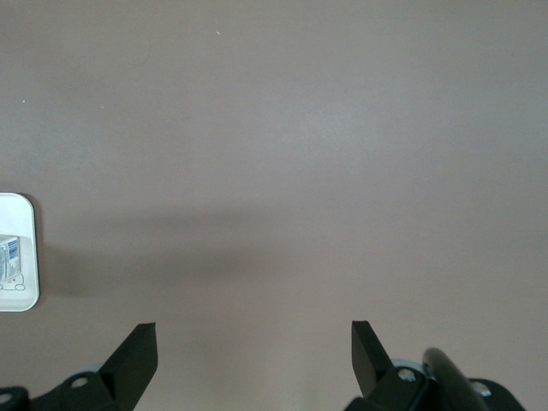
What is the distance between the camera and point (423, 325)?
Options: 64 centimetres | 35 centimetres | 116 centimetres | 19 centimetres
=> 64 centimetres
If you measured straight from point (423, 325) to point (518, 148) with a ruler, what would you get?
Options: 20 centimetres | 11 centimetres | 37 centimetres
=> 37 centimetres
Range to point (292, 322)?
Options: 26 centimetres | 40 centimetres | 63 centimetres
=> 63 centimetres
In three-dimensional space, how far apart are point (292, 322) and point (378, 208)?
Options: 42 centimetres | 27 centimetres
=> 27 centimetres
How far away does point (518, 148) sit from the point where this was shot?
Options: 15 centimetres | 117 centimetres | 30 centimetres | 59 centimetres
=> 59 centimetres
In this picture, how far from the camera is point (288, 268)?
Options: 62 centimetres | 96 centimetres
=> 62 centimetres
